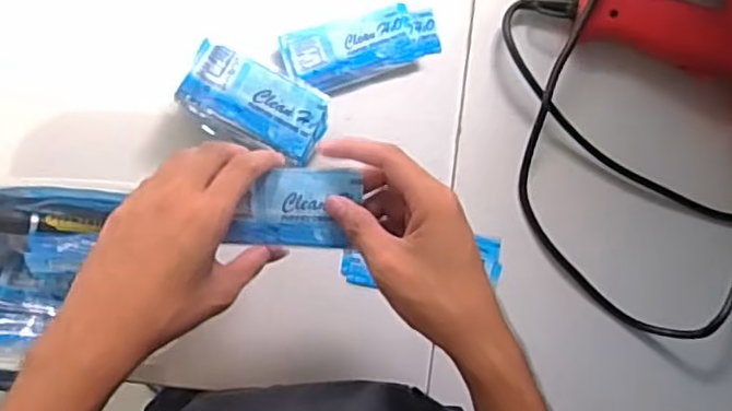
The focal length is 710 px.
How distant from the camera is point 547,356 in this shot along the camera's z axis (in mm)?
562

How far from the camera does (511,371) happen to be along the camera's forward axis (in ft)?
1.261

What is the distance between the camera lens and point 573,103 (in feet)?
1.915

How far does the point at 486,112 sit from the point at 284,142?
0.166m

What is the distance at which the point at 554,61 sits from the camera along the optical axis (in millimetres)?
556

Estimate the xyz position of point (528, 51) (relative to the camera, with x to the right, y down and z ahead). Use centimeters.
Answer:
(12.8, -12.1, 56.2)

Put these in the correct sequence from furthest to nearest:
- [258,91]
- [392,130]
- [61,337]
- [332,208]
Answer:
1. [392,130]
2. [258,91]
3. [332,208]
4. [61,337]

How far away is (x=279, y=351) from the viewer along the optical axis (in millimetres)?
533

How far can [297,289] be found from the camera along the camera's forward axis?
1.767ft

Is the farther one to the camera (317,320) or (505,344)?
(317,320)

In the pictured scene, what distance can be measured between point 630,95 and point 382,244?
29.8 cm

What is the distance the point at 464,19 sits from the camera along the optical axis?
574 mm

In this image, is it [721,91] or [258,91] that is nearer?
[258,91]

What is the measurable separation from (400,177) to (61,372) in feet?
0.674

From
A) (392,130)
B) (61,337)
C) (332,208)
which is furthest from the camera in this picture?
(392,130)

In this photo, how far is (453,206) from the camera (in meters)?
0.398

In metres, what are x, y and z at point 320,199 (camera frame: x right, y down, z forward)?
(-0.028, -0.004, 0.439)

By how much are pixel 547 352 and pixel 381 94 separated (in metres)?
0.242

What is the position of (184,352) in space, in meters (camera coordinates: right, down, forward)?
(-0.135, 0.109, 0.526)

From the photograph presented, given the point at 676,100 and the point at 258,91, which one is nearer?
the point at 258,91

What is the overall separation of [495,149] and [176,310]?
0.950 feet

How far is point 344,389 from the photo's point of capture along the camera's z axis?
1.472 feet

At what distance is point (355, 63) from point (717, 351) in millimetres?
372
